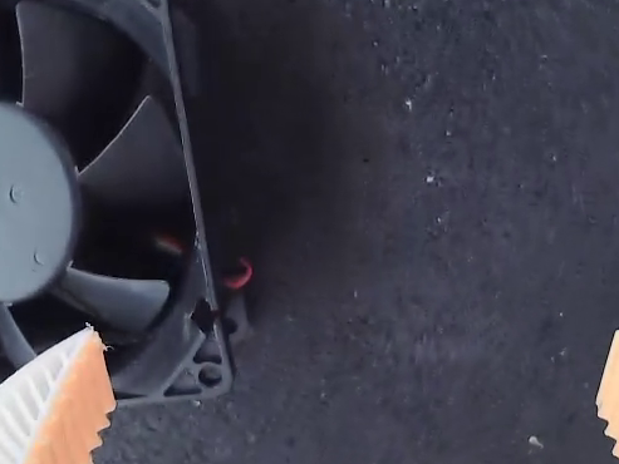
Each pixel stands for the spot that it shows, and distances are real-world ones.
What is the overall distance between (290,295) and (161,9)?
0.077 m

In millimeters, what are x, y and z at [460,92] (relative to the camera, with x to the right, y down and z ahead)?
(35, -33, 155)

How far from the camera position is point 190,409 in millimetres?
176

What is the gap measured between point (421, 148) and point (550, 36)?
42mm

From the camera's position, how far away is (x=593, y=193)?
15.9cm

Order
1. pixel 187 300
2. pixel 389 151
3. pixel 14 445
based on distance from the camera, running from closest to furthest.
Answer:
pixel 14 445 → pixel 187 300 → pixel 389 151

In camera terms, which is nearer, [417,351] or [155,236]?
[155,236]

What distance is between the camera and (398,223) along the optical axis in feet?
0.533

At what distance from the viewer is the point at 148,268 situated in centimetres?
14.2

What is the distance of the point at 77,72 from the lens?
13.0 cm

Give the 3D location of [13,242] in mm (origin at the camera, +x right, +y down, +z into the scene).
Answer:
(-63, 2, 133)

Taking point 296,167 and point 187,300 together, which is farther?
point 296,167

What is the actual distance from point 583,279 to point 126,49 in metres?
0.122

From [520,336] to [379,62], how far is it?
0.077m

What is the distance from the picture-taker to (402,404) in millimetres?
173

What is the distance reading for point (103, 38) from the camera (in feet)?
0.422

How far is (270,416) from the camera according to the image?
17.5 cm

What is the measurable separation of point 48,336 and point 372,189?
0.082 meters

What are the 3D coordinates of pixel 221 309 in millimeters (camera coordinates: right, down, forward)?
(-17, 15, 136)

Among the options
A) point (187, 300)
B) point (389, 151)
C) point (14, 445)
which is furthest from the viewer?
point (389, 151)

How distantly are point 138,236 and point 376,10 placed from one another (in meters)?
0.073

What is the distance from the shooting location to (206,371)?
0.451ft
